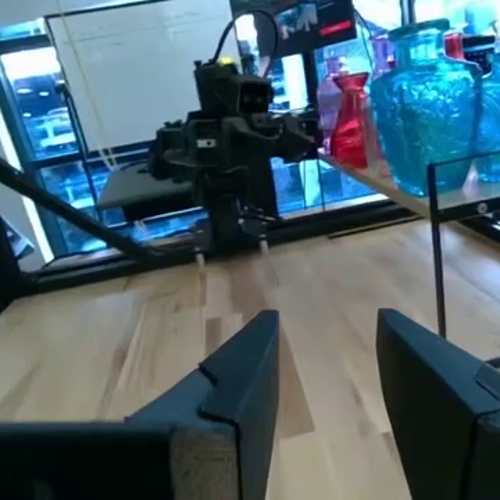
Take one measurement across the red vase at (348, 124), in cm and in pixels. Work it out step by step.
Real size ≈ 10.1 cm
Edges: (348, 165), (349, 75)
Apparent size = √((349 - 348)² + (165 - 75)²) = 90 px
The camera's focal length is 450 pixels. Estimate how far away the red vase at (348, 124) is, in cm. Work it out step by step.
Distance from the camera = focal length · real size / apparent size = 450 · 10.1 / 90 = 50.5 cm
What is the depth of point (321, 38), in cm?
123.6
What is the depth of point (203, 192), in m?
0.72
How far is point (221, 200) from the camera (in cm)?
73.0
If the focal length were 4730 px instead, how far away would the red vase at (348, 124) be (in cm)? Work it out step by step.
Distance from the camera = focal length · real size / apparent size = 4730 · 10.1 / 90 = 530.8 cm
